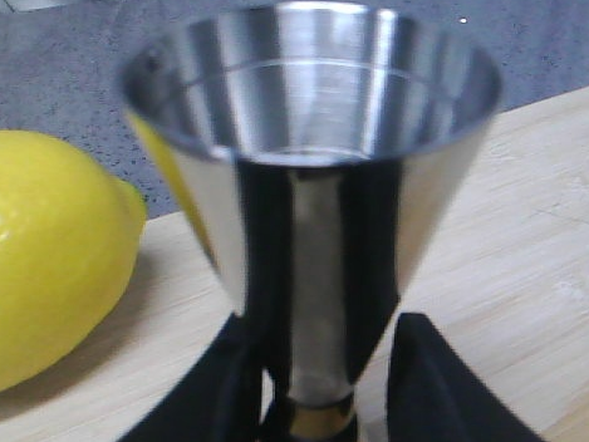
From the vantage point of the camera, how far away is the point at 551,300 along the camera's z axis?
200mm

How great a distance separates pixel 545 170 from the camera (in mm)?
258

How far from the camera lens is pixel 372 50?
0.322ft

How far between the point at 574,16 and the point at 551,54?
0.079 meters

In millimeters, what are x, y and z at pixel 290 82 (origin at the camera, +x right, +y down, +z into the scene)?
(-1, -23, 102)

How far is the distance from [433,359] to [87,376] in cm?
12.1

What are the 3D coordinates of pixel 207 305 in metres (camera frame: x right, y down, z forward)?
(-0.028, 0.027, 0.205)

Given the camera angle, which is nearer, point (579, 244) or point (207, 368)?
point (207, 368)

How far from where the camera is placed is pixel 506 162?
263 mm

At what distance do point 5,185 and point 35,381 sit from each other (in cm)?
6.1

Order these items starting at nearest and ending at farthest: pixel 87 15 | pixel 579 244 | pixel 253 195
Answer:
pixel 253 195 → pixel 579 244 → pixel 87 15

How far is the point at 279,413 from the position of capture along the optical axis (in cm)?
10.8

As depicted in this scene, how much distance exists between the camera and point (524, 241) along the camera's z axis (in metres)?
0.223

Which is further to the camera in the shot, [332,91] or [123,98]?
[332,91]

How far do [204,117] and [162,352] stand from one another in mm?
112

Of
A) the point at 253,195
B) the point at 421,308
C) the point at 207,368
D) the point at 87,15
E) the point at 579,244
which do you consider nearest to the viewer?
the point at 253,195

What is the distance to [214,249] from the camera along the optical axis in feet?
0.255

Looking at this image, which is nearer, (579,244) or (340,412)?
(340,412)

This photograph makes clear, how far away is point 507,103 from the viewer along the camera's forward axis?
1.130 feet

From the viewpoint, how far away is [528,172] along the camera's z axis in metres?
0.256

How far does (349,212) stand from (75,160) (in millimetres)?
126

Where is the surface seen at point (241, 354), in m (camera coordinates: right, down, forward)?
(-0.008, 0.021, 0.099)

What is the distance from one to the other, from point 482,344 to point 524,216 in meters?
0.068
